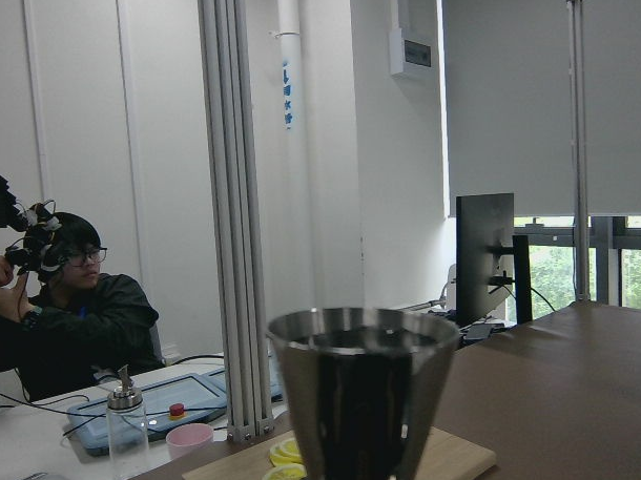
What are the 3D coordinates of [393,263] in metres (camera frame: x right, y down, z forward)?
(0.425, 0.135, 2.848)

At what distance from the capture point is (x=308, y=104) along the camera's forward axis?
2862 millimetres

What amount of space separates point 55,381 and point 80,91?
5.521ft

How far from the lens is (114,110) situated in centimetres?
258.7

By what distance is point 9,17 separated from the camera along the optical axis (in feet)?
7.480

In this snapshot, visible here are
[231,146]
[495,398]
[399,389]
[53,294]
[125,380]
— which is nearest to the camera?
[399,389]

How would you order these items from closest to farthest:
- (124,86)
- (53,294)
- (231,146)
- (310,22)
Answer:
(231,146)
(53,294)
(124,86)
(310,22)

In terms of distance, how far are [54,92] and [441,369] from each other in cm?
270.4

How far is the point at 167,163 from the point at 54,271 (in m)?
1.661

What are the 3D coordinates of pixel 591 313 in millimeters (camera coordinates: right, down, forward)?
(755, 205, 1366)

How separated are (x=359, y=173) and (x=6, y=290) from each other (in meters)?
1.833

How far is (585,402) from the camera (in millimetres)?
806

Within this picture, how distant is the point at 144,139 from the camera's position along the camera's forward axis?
2.682 meters

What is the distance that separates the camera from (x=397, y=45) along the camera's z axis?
2.767 m

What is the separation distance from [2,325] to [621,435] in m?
1.376

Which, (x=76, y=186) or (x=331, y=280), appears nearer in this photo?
(x=76, y=186)

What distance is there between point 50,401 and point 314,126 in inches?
81.18

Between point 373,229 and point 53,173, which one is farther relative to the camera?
point 373,229

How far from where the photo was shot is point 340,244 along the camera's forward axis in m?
2.786

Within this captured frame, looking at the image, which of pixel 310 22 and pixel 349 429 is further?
pixel 310 22

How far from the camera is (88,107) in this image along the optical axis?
250.9 cm

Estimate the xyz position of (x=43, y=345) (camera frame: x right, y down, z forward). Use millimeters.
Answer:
(-744, 283, 1304)

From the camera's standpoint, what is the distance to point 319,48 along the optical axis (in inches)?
109.22
